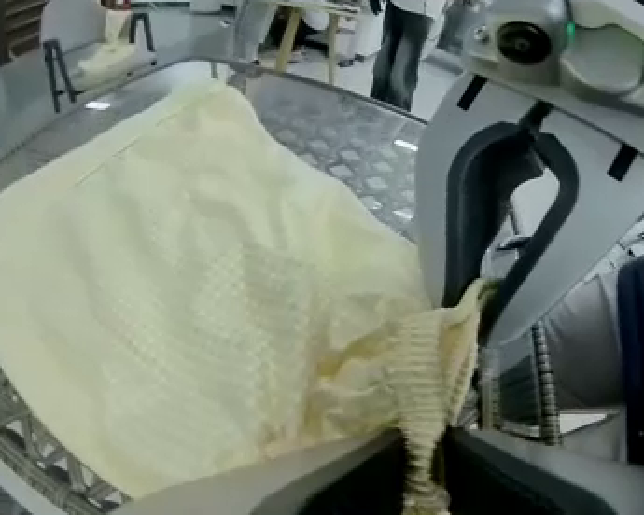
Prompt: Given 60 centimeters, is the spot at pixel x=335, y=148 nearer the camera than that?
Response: Yes.

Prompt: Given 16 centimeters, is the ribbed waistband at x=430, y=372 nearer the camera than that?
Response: Yes.

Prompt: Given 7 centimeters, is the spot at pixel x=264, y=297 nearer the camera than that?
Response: No.

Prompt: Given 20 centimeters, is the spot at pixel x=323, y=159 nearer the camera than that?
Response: No.

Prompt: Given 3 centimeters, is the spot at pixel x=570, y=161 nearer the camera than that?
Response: No.

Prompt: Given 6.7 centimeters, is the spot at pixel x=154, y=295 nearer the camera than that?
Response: No.

